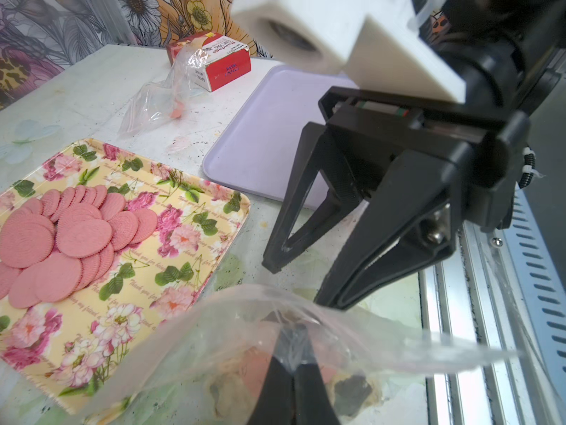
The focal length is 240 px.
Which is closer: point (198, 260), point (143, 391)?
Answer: point (143, 391)
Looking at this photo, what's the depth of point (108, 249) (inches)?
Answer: about 10.1 inches
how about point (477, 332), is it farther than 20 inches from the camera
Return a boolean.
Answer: false
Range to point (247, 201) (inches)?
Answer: about 11.0 inches
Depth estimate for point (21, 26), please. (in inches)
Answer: about 19.1 inches
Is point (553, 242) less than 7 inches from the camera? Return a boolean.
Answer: false
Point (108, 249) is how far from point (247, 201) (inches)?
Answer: about 5.8 inches
